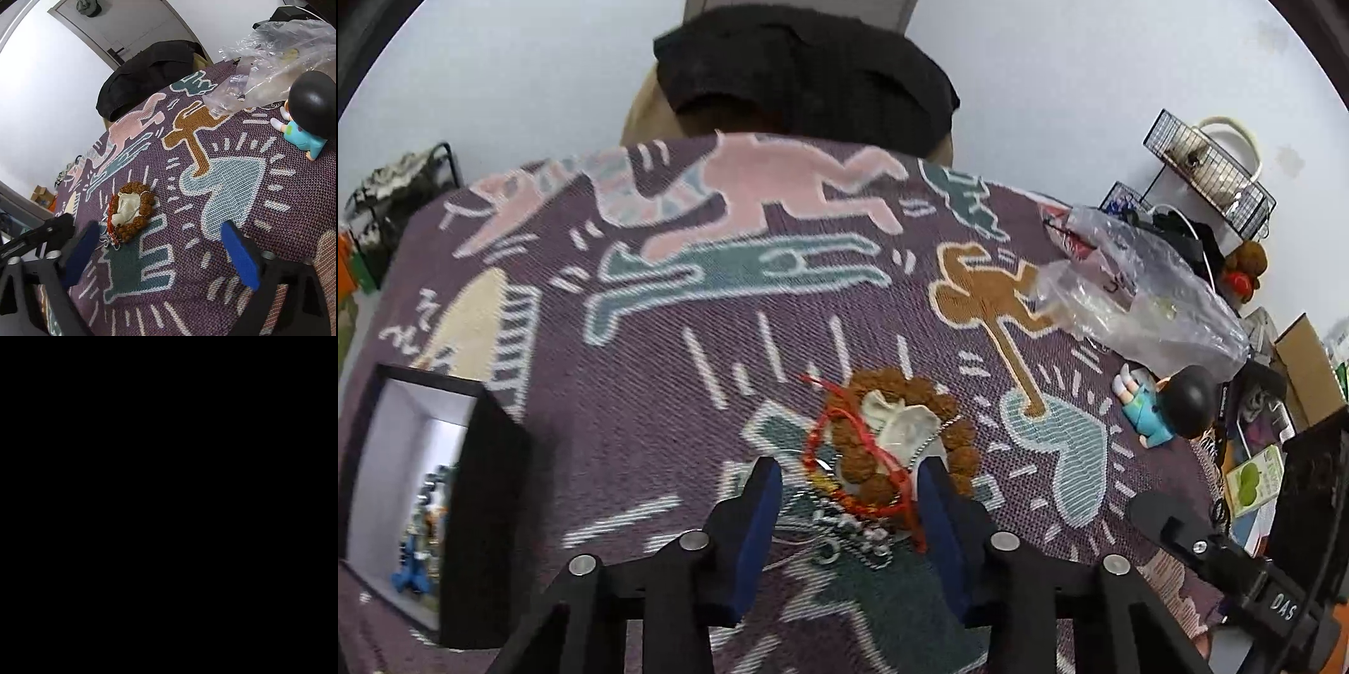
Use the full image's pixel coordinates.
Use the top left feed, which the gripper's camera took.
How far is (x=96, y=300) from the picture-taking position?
6.39 inches

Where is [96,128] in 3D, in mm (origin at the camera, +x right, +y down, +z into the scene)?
(-817, -471, 1679)

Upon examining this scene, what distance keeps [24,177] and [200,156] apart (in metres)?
2.82

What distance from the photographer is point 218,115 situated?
0.25 meters

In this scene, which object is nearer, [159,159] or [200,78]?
[159,159]

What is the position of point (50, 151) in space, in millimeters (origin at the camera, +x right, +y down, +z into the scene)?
(-1533, -244, 1682)

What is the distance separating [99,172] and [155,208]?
0.27 metres

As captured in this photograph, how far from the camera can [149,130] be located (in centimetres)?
37.0

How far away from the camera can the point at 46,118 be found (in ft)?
4.62

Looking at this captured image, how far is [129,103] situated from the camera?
0.59m

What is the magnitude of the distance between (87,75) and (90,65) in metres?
0.11

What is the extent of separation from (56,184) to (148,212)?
2.17 meters

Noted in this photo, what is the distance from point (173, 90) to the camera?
38.8 centimetres

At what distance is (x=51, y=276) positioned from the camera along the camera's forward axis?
0.05 metres

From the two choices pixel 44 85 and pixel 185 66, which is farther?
pixel 44 85

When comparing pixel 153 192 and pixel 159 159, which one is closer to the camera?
pixel 153 192

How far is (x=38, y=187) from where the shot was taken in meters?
1.98
